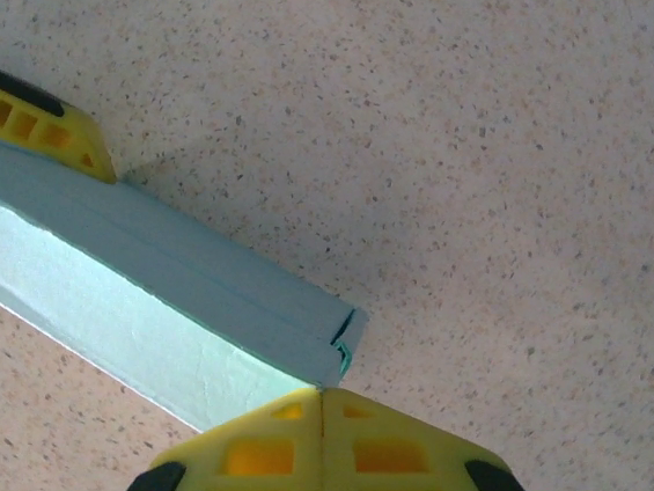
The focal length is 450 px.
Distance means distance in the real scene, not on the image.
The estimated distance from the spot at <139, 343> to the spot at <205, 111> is 15.1 cm.
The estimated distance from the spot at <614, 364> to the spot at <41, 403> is 30.9 cm.
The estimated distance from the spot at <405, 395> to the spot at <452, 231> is 8.8 cm.
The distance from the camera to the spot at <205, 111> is 23.7 cm.
